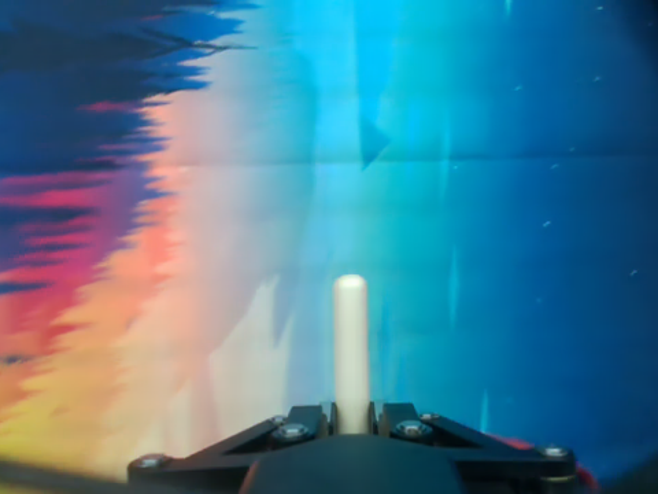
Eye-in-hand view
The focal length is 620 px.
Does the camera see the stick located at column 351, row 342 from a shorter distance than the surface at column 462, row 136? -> yes
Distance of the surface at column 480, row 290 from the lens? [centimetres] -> Somewhere near 40.5 cm.
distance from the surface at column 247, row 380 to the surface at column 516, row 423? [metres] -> The distance is about 0.173 m.
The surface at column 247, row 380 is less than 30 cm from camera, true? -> no
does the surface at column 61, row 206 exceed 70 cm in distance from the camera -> no
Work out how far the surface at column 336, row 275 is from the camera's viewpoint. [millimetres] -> The depth is 399 mm.
